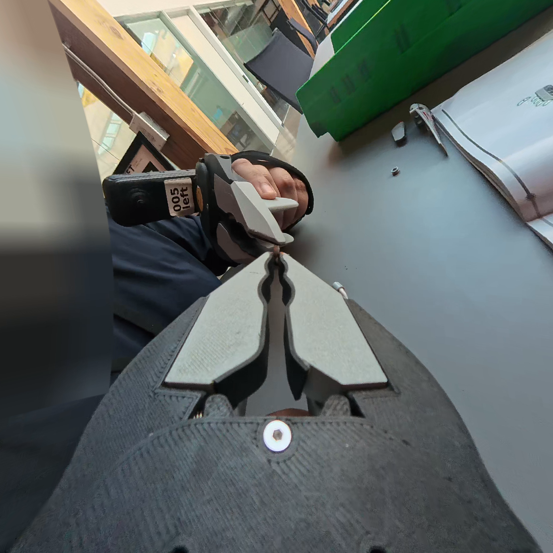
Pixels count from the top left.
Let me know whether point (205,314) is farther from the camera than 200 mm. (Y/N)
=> N
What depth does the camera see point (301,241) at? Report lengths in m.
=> It's 0.309 m away.
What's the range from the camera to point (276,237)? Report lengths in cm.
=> 14.5 cm or so.
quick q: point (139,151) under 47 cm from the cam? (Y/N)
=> N
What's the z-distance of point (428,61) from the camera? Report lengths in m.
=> It's roughly 0.276 m from the lens.
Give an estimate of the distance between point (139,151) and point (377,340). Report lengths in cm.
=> Close to 90.8 cm.
